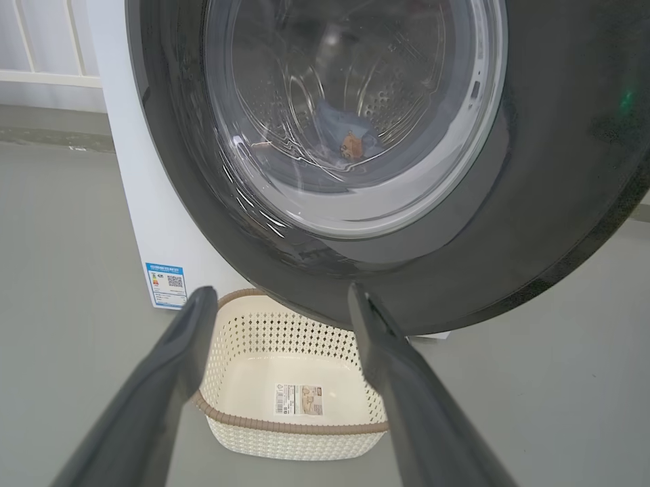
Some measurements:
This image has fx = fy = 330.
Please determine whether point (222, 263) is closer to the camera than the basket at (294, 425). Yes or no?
No.
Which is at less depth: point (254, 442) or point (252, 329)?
Point (254, 442) is nearer.
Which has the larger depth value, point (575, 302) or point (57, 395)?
The farther one is point (575, 302).
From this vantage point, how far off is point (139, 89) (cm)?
Its depth is about 34.8 cm.
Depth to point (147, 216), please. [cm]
It's 47.2 cm away.
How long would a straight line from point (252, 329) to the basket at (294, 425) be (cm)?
Straight line: 22.1 cm.
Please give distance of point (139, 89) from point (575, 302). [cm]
Roughly 100.5 cm in a straight line.
